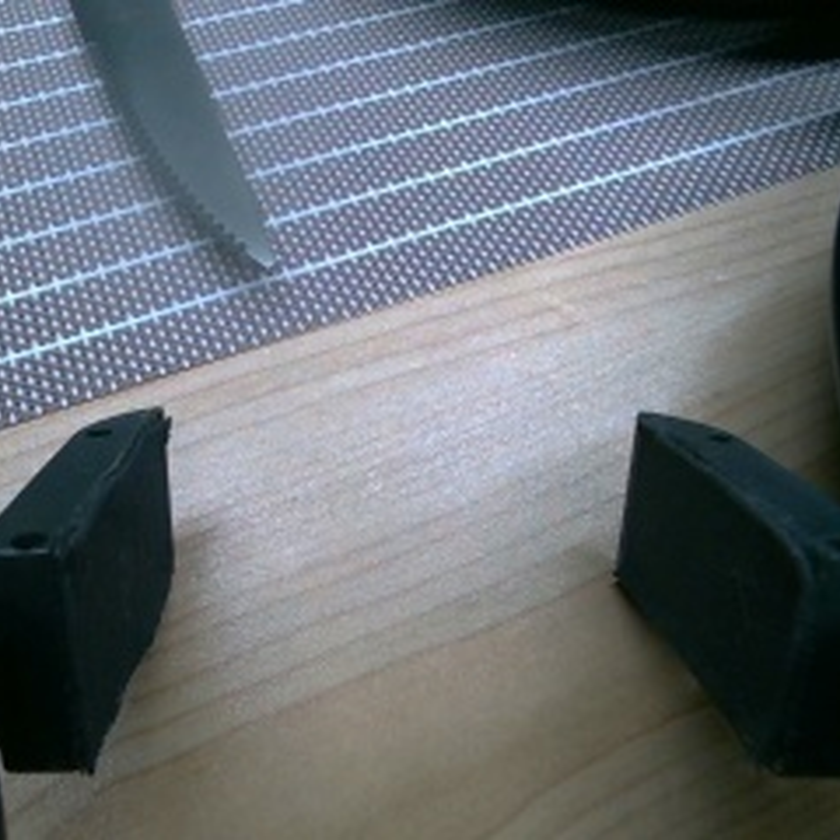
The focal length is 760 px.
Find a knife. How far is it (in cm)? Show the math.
Location: (204, 159)
Endpoints: (149, 142), (216, 112)
Size in pixels = sqrt((216 - 149)**2 + (142 - 112)**2) = 73 px
True size ~ 1.4 cm
Distance from the camera = focal length * true size / size in pixels = 760 * 1.4 / 73 = 14.6 cm
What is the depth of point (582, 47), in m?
0.165
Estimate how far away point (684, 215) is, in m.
0.140
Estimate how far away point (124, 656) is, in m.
0.076
